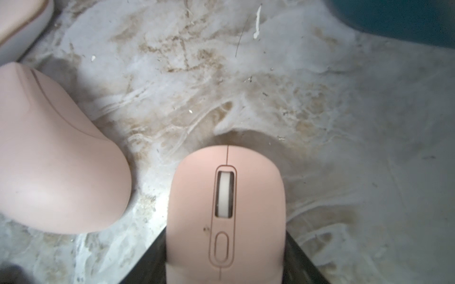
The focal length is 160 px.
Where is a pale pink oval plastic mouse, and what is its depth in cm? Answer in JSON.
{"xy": [65, 175], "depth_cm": 8.1}
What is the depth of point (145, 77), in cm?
10.4
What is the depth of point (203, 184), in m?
0.075
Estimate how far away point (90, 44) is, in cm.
10.8
